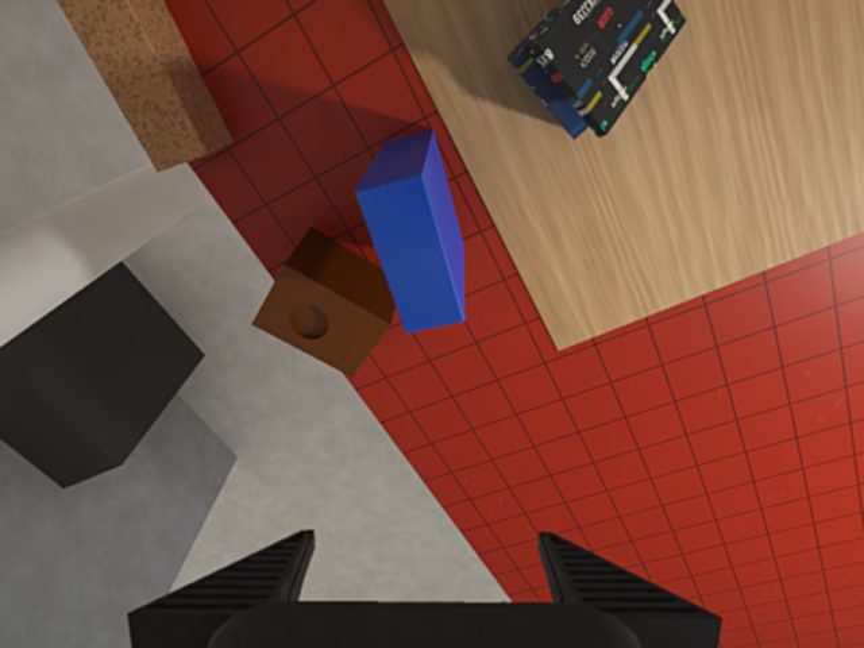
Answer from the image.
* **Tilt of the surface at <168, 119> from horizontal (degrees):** 0°
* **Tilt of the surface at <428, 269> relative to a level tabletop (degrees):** 0°
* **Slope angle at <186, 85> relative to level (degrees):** 90°
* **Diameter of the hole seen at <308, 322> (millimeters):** 25 millimetres
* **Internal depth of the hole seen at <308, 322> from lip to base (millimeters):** 4 millimetres
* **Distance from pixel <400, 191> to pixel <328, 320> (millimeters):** 116 millimetres
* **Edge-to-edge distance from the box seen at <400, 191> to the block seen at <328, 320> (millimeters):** 24 millimetres
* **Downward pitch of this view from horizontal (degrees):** 58°
